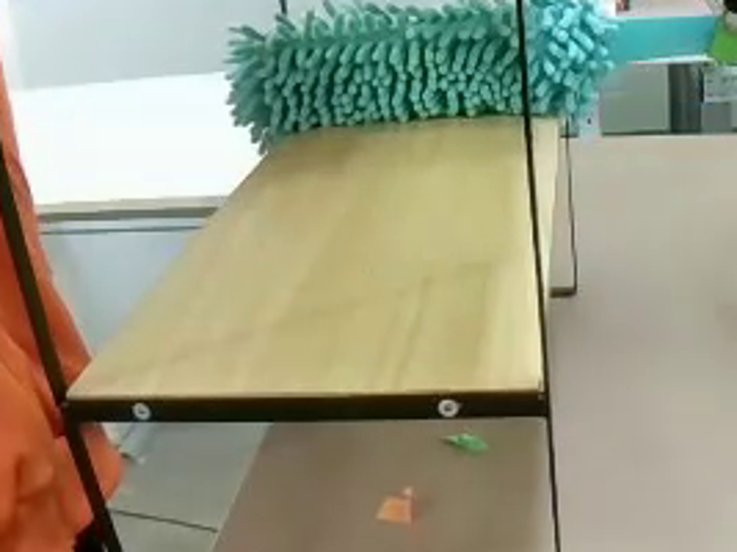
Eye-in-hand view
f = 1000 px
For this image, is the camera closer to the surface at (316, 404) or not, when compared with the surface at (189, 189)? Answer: yes
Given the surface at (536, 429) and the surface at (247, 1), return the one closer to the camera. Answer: the surface at (536, 429)
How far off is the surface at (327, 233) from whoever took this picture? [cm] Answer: roughly 53.1 cm
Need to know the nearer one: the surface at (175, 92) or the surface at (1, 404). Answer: the surface at (1, 404)
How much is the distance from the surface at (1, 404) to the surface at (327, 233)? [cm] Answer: roughly 28.6 cm
